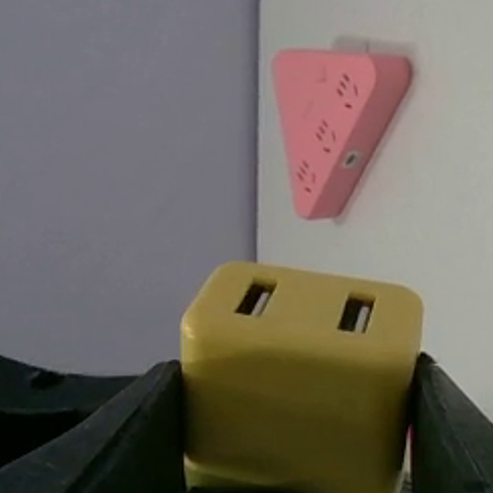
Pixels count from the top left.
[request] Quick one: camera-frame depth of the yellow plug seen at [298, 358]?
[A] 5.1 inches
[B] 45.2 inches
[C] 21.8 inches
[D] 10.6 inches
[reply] [A] 5.1 inches
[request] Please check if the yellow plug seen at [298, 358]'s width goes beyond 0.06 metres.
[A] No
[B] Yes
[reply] [A] No
